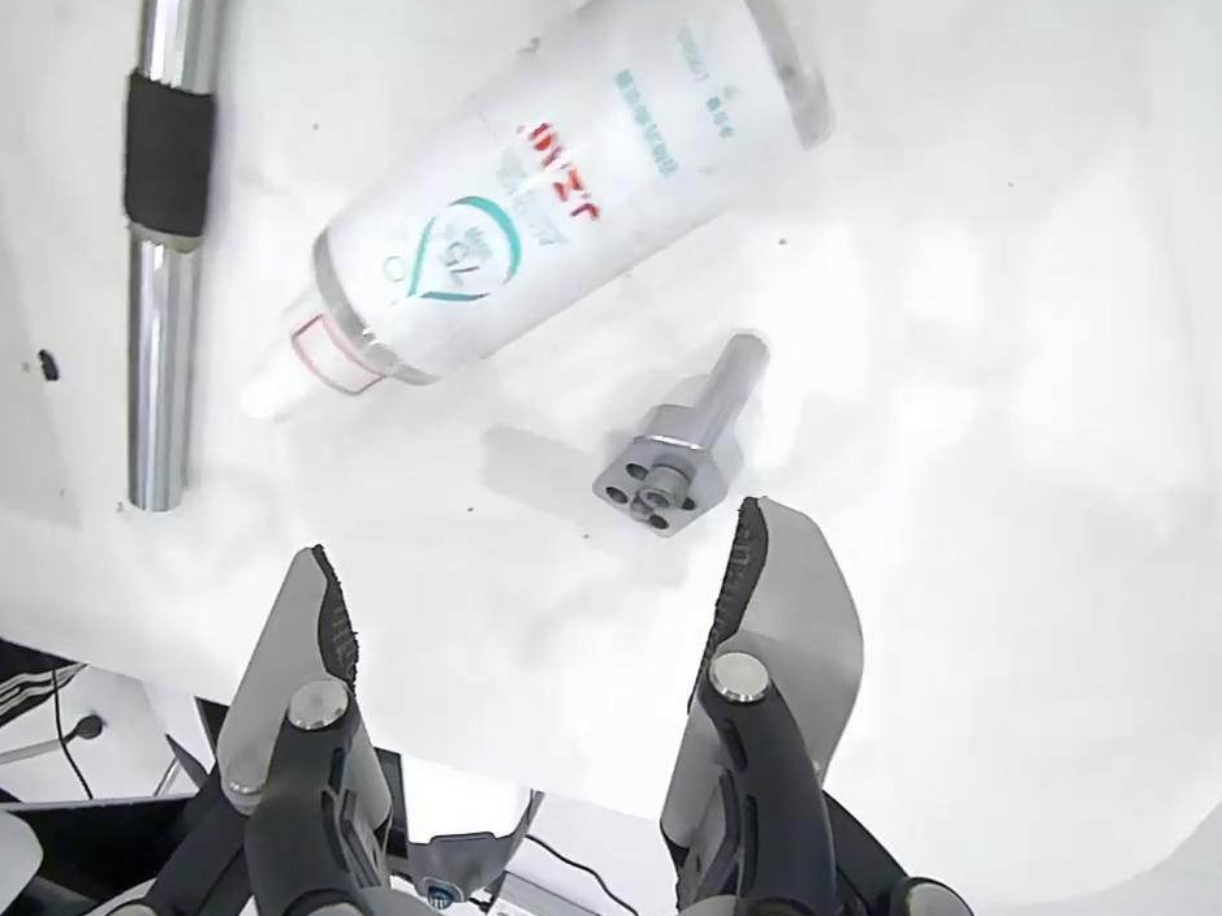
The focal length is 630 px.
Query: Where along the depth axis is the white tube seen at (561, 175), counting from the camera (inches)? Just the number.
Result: 4
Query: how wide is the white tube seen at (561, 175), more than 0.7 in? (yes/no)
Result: Yes.
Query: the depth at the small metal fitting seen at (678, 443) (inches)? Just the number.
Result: 5
